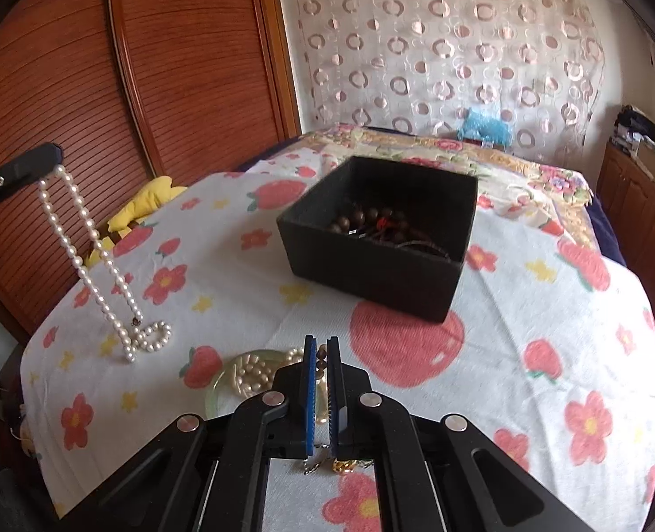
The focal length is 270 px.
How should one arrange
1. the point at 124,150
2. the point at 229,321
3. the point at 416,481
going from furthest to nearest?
the point at 124,150, the point at 229,321, the point at 416,481

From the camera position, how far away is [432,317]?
0.172 m

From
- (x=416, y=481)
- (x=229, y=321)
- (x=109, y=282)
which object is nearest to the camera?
(x=416, y=481)

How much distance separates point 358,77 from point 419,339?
7.021ft

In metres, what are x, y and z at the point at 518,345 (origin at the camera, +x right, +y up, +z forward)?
(0.133, -0.053, 0.150)

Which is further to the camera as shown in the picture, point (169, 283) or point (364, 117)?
point (364, 117)

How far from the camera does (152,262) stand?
27.4cm

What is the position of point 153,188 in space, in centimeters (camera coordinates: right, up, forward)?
(-42.4, 19.6, 55.2)

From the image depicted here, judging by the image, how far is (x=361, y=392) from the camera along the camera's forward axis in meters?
0.084

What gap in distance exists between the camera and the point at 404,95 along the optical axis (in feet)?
5.418

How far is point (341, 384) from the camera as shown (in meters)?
0.085

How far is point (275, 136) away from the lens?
1251mm

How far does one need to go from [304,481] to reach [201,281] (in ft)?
0.632

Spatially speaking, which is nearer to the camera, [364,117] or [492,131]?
[492,131]

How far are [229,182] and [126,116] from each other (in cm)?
64.4

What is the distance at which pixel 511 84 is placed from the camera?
120.5cm

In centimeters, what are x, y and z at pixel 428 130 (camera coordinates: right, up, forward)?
(74.9, 101.1, 175.3)

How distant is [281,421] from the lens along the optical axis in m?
0.071

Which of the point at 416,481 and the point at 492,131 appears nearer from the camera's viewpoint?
the point at 416,481

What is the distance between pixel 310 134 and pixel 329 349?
1.371 metres

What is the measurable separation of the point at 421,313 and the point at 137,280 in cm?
28.8

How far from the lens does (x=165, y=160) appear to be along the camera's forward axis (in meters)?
0.778

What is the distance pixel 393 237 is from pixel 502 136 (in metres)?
1.845
